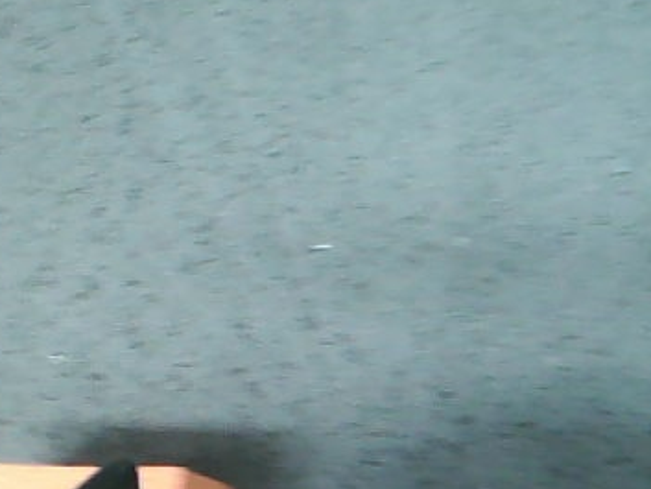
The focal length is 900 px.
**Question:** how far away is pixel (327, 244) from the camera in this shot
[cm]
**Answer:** roughly 30.7cm

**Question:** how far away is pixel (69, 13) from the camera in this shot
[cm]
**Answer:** roughly 35.1cm

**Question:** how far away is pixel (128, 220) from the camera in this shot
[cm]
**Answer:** roughly 31.6cm

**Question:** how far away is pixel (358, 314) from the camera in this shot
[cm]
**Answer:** roughly 29.7cm

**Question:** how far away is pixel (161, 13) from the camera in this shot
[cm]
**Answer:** roughly 34.8cm

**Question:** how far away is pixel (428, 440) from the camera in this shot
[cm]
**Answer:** roughly 28.0cm

